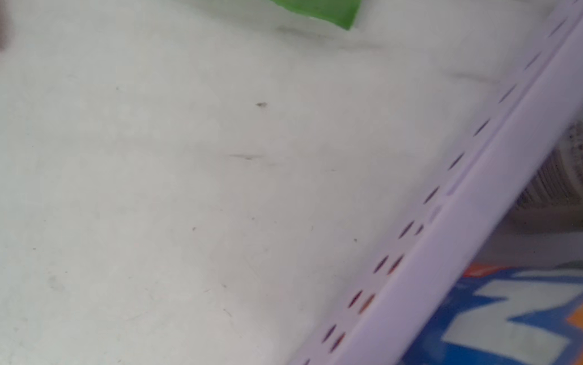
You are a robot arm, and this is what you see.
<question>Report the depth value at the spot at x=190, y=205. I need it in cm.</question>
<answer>15.5 cm</answer>
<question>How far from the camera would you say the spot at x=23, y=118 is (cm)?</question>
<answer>15.3 cm</answer>
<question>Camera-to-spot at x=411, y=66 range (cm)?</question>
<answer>16.9 cm</answer>
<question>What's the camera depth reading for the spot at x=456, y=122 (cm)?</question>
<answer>16.8 cm</answer>
